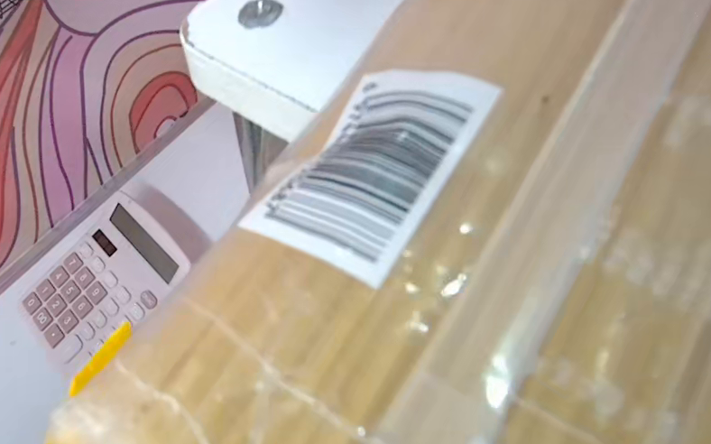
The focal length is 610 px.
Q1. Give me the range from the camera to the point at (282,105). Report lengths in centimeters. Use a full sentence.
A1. The photo places the point at (282,105) at a depth of 15.3 centimetres.

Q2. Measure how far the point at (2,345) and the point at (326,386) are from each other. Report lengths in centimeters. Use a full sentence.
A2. The point at (2,345) and the point at (326,386) sit about 51.6 centimetres from each other.

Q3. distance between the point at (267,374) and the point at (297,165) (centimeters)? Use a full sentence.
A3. The segment joining the point at (267,374) and the point at (297,165) has a length of 3.8 centimetres.

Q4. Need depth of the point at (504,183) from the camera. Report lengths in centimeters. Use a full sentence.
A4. Relative to the camera, the point at (504,183) sits at a depth of 10.5 centimetres.

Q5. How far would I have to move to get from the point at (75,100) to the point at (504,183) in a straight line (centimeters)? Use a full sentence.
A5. Between the point at (75,100) and the point at (504,183), the distance is 56.4 centimetres.

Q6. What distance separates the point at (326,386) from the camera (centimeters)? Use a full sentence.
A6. From the lens, the point at (326,386) is about 8.4 centimetres away.

